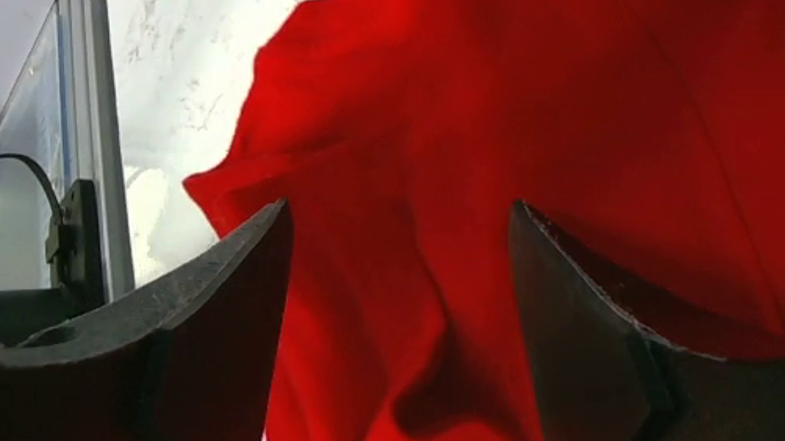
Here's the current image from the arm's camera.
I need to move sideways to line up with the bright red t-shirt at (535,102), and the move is 3.5 cm to the right.
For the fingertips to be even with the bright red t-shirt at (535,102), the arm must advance 2.5 cm.
